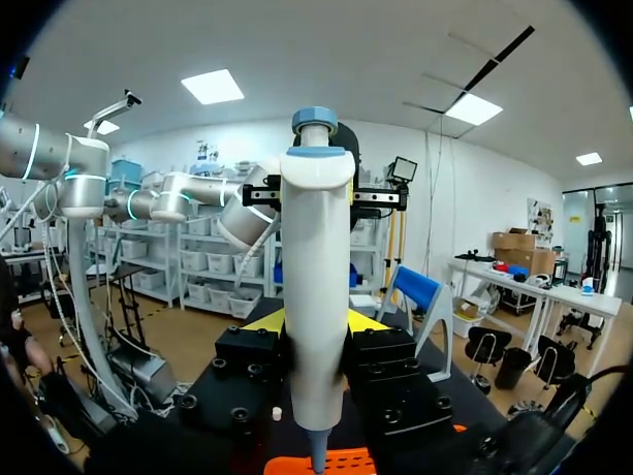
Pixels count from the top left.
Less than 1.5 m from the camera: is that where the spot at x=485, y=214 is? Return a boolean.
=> false
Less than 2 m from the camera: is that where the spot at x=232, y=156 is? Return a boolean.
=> false
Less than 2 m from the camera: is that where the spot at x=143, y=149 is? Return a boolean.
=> false
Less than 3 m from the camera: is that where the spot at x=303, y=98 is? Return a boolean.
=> true
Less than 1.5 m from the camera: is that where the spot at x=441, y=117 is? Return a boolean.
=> false
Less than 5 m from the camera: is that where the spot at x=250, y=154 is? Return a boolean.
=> true
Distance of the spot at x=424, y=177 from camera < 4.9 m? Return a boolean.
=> true
